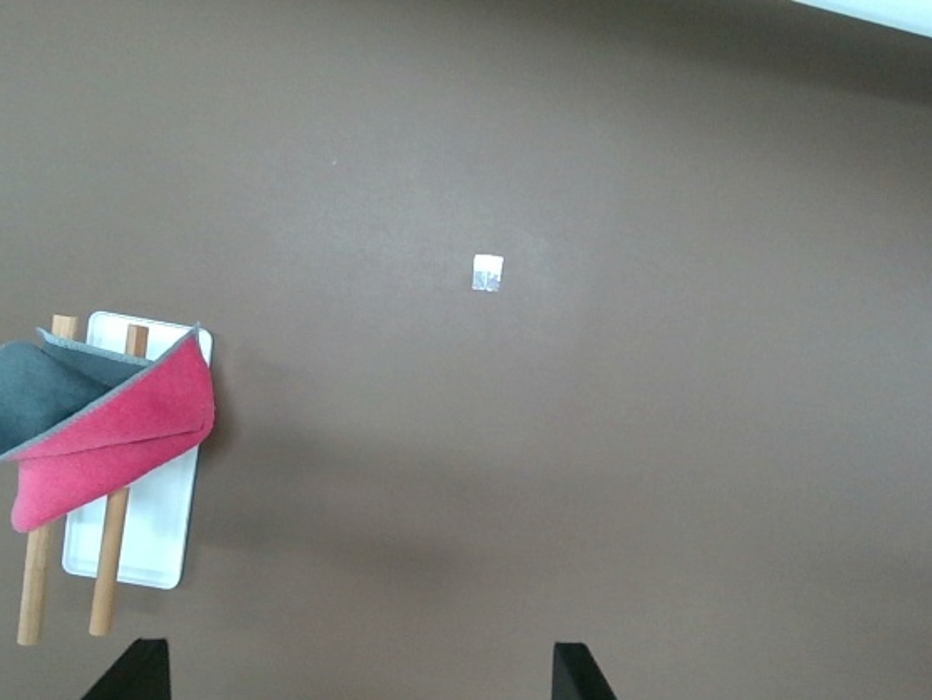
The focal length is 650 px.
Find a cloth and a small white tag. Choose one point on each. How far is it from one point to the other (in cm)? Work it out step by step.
Cloth: at (86, 417), depth ≈ 43.9 cm
Small white tag: at (487, 263), depth ≈ 57.4 cm
Difference in the image plane ≈ 32.0 cm
Depth difference = 57.4 - 43.9 = 13.5 cm
Distance = √(difference in the image plane² + depth difference²) = √(32.0² + 13.5²) = 34.7 cm
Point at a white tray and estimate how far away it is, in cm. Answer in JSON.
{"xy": [159, 498], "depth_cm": 58.6}
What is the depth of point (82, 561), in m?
0.590
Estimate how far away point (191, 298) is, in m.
0.570
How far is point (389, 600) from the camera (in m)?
0.610
